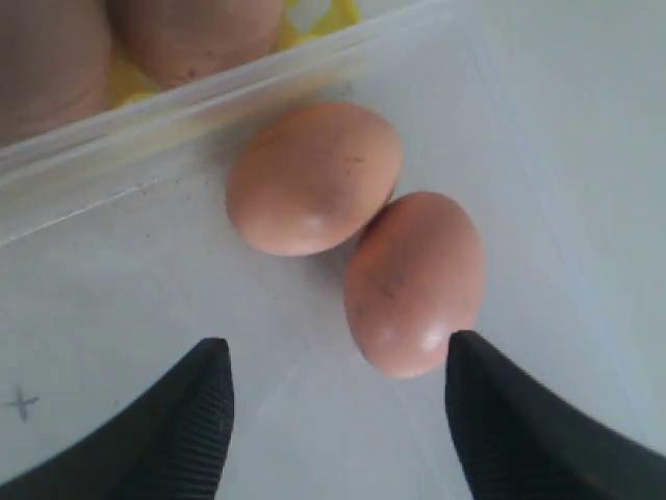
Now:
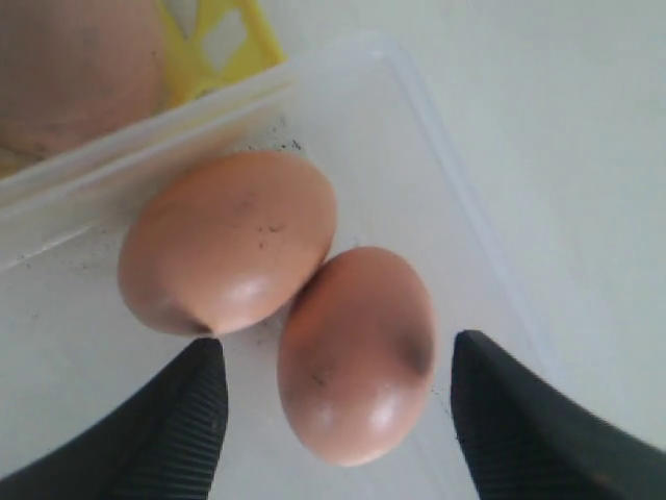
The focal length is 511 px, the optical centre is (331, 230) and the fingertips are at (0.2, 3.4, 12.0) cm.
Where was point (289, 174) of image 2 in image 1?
[367, 120]
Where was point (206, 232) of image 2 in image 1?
[305, 159]
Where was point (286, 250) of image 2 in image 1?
[367, 179]
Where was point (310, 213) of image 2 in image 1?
[385, 152]
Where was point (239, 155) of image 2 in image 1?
[322, 104]
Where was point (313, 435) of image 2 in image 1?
[375, 346]
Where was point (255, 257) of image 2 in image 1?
[343, 182]
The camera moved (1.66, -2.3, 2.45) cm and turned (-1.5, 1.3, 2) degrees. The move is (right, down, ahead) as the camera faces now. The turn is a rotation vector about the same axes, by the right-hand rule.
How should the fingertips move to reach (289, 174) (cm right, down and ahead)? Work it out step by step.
Match in image 1: (367, 120)
Lens distortion: small
Corrected for the turn = (367, 120) rotated by (1.5, -1.3, -2) degrees = (351, 105)
Parallax in y = 105 − 174 = -69 px
Pixels from centre = 105 − 230 = -125 px
Depth = (focal length × move down − pixels from centre × move ahead) / parallax = (511 × (-2.3) − (-125) × 2.45) / (-69) = (-1175.3 − (-306.25)) / (-69) = -869.05 / (-69) = 12.6 cm
Right of the camera = (x − centre x) × depth / focal length = (289 − 331) × 12.6 / 511 = -1.0 cm
Down from the camera = (y − centre y) × depth / focal length = (174 − 230) × 12.6 / 511 = -1.4 cm
From the fingertips = (right, down, depth) − fingertips = (-1.0, -1.4, 12.6) − (0.2, 3.4, 12.0) = (-1.2, -4.8, 0.6) cm
Would the fingertips close on that exact spot? no
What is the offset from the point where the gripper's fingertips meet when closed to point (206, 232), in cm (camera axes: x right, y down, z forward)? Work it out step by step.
Match in image 1: (305, 159)
Lens distortion: small
Corrected for the turn = (305, 159) rotated by (1.5, -1.3, -2) degrees = (291, 146)
Parallax in y = 146 − 232 = -86 px
Pixels from centre = 146 − 230 = -84 px
Depth = (focal length × move down − pixels from centre × move ahead) / parallax = (511 × (-2.3) − (-84) × 2.45) / (-86) = (-1175.3 − (-205.8)) / (-86) = -969.5 / (-86) = 11.3 cm
Right of the camera = (x − centre x) × depth / focal length = (206 − 331) × 11.3 / 511 = -2.8 cm
Down from the camera = (y − centre y) × depth / focal length = (232 − 230) × 11.3 / 511 = 0.0 cm
From the fingertips = (right, down, depth) − fingertips = (-2.8, 0.0, 11.3) − (0.2, 3.4, 12.0) = (-3.0, -3.4, -0.7) cm
Would the fingertips close on that exact spot? no
